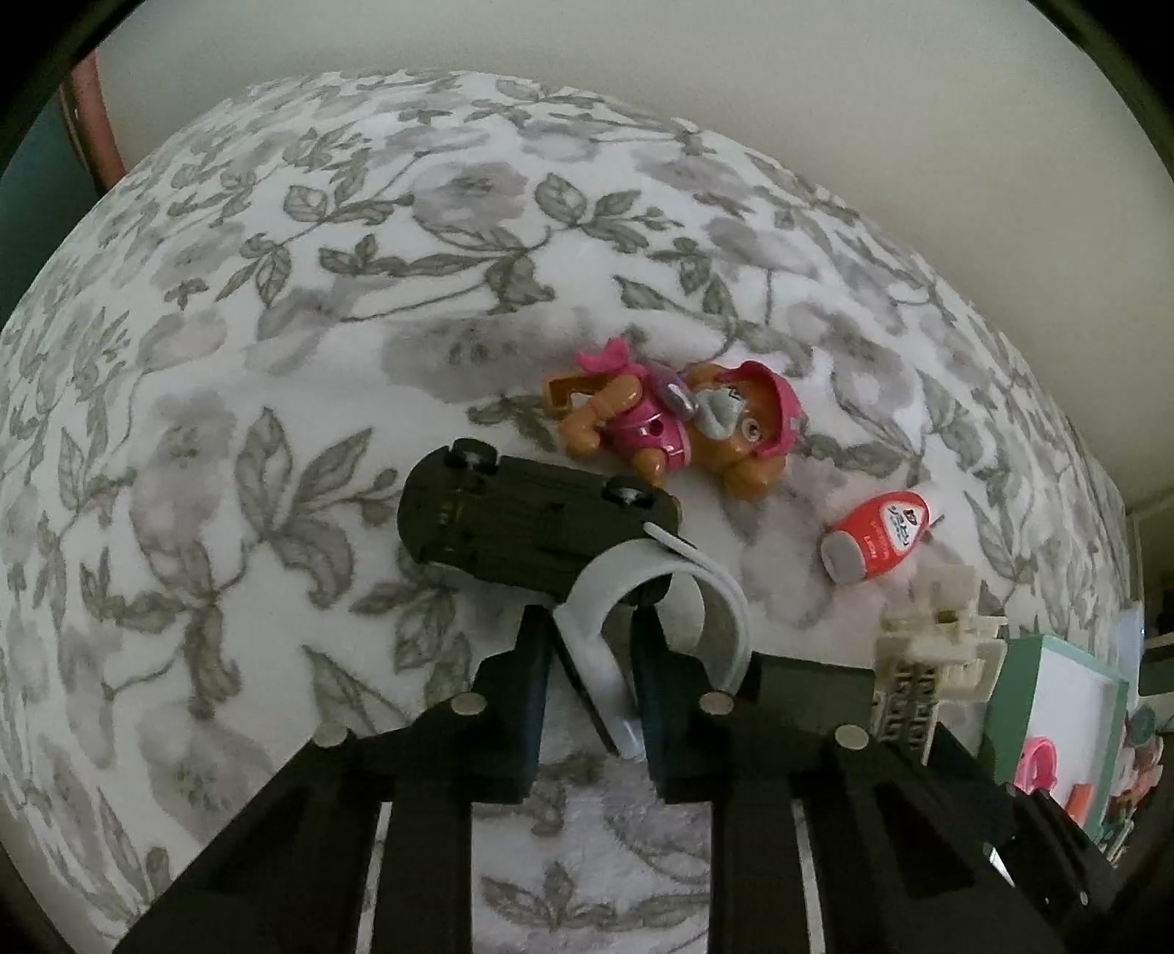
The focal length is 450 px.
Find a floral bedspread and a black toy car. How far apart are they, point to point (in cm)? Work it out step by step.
Floral bedspread: at (344, 276), depth: about 16.0 cm
Black toy car: at (515, 521), depth: about 11.4 cm
Offset in the image plane: about 13.7 cm
Depth offset = 16.0 - 11.4 = 4.6 cm
Distance = sqrt(offset in the image plane^2 + depth offset^2) = sqrt(13.7^2 + 4.6^2) = 14.5 cm
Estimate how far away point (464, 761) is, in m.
0.065
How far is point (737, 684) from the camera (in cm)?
10.9
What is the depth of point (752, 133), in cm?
25.5
